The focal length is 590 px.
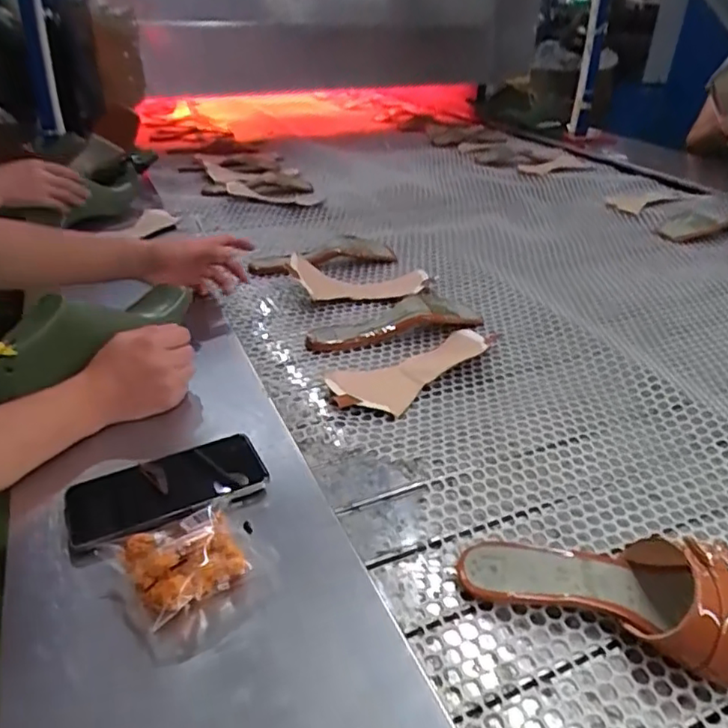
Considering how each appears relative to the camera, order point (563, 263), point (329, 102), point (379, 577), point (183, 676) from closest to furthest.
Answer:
point (183, 676)
point (379, 577)
point (563, 263)
point (329, 102)

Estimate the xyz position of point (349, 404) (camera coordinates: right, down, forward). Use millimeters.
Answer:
(-16, 46, 666)

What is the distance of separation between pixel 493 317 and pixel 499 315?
0.010m

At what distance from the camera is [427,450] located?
59.8 cm

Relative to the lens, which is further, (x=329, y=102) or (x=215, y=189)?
(x=329, y=102)

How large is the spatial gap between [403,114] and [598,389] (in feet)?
6.350

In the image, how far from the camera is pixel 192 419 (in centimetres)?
61.5

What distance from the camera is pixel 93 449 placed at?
566 mm

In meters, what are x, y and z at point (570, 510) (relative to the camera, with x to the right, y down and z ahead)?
(0.188, 0.133, 0.541)

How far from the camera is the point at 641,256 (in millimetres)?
1088

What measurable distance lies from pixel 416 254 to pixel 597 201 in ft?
1.687

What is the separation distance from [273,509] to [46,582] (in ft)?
0.589

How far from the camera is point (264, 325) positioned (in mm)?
853

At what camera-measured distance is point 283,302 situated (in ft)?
3.010

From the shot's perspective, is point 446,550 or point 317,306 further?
point 317,306

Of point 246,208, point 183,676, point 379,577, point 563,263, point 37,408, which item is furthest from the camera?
point 246,208

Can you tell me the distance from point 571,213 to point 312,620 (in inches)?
44.05

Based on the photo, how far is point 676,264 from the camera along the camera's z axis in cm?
107.4

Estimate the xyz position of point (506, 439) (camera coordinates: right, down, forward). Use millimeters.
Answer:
(146, 77, 610)

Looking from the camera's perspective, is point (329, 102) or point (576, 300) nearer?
point (576, 300)

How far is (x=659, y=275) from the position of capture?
1.020 meters

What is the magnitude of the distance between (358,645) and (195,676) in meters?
0.107

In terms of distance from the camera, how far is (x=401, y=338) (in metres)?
0.802
